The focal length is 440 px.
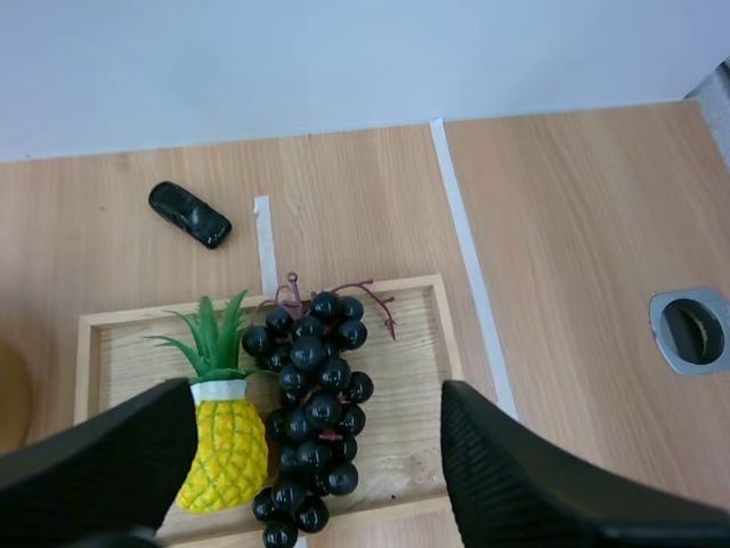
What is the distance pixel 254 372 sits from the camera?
0.944ft

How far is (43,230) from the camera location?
0.350 meters

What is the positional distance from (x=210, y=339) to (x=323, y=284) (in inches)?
4.13

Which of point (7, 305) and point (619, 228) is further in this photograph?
point (619, 228)

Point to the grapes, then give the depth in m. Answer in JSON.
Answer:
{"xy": [311, 413], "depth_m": 0.263}

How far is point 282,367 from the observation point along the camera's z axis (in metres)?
0.286

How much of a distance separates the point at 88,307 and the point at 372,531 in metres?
0.265

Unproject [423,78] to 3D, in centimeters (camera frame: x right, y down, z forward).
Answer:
(4.5, -16.2, 35.6)

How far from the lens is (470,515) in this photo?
0.297 feet

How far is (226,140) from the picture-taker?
388 mm

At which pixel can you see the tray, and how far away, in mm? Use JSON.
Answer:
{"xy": [410, 341], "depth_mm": 336}

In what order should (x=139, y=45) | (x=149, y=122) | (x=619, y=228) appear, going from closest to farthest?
1. (x=139, y=45)
2. (x=149, y=122)
3. (x=619, y=228)

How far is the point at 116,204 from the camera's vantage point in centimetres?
36.1

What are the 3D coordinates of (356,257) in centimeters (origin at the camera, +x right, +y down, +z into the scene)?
(-0.9, -1.7, 36.2)

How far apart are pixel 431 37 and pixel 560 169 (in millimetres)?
174

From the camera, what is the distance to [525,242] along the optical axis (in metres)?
0.378

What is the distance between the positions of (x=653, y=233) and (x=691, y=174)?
81 millimetres

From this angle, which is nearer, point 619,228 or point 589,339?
point 589,339

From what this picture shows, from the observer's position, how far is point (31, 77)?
294mm
